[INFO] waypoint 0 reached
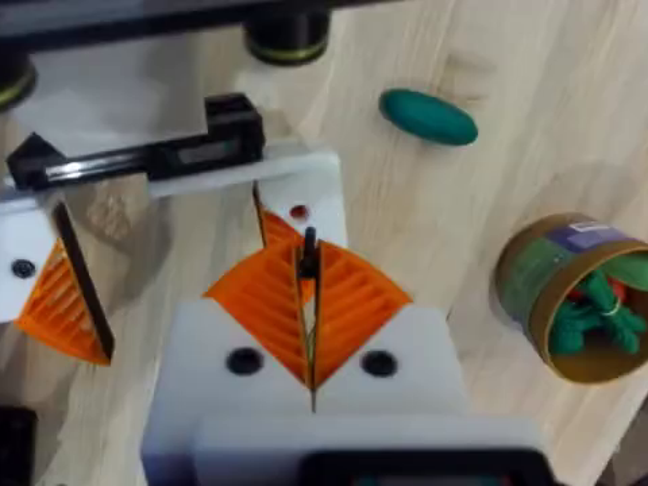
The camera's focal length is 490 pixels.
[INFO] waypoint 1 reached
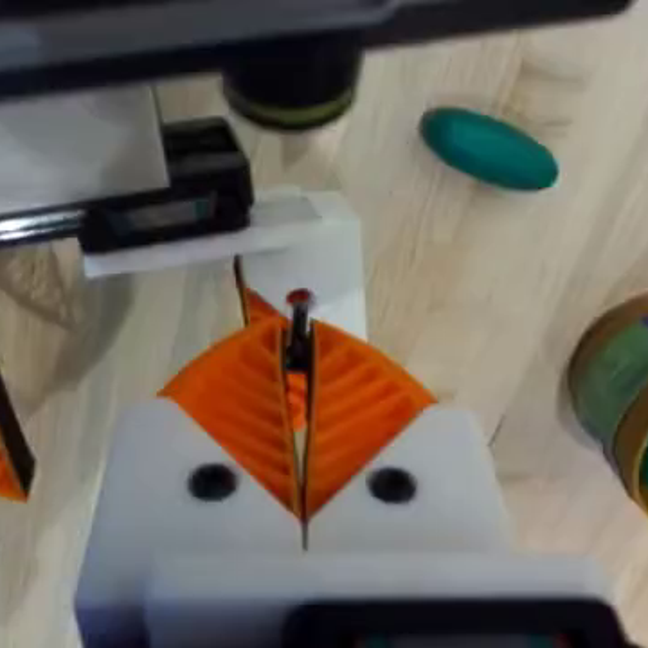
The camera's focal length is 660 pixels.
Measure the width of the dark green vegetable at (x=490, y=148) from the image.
3.4 cm

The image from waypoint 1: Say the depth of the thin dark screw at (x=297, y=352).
18.8 cm

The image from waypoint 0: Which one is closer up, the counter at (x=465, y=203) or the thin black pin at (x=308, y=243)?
The thin black pin

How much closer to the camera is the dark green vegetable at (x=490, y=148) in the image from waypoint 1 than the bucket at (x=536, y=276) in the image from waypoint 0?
6.3 cm

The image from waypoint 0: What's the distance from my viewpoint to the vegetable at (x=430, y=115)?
39.6 cm

